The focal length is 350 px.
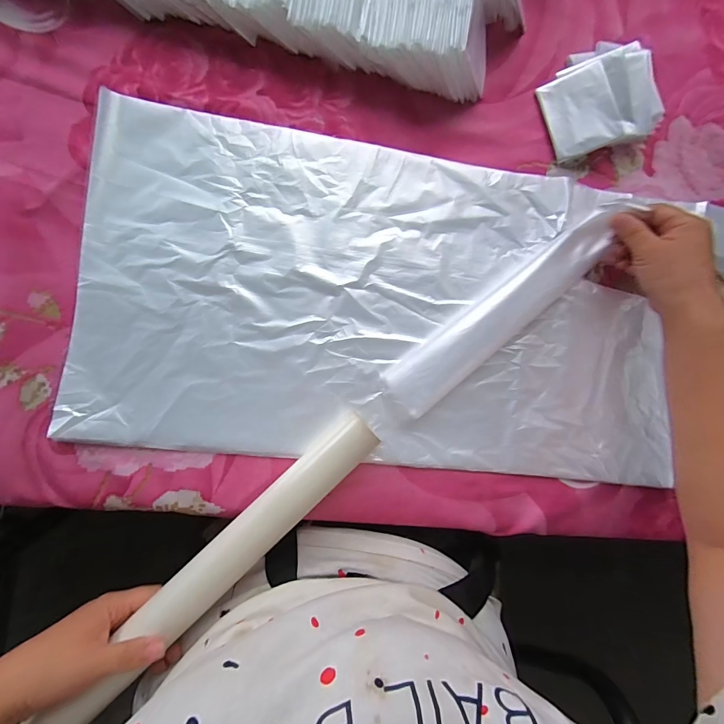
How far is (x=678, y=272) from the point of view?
0.984 feet

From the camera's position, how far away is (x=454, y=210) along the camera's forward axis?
1.157 feet

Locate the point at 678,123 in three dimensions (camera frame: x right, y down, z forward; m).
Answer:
(0.350, -0.264, 0.389)

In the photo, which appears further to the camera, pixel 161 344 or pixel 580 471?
pixel 580 471

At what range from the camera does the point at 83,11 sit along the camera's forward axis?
31.9 centimetres

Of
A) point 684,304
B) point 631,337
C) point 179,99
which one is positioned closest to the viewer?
point 684,304

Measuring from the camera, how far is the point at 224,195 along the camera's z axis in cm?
32.7

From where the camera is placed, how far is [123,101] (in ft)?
1.015

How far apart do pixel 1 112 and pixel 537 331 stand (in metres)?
0.534

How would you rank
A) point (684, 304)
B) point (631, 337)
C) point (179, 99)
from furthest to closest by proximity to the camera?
point (631, 337), point (179, 99), point (684, 304)

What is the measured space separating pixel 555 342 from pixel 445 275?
0.134 m

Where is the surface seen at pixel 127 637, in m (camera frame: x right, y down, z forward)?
(-0.189, 0.222, 0.284)

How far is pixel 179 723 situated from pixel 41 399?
0.270 meters

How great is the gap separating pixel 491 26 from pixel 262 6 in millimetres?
234

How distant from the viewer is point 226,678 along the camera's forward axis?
0.191m

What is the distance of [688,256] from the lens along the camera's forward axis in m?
0.299

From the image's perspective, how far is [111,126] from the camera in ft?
1.008

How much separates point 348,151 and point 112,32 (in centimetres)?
23.6

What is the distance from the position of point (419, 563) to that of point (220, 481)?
0.206 metres

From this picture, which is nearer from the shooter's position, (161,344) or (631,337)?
(161,344)

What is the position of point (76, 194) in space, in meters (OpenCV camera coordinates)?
(-0.254, -0.149, 0.313)

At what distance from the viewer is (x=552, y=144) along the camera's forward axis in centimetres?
36.9
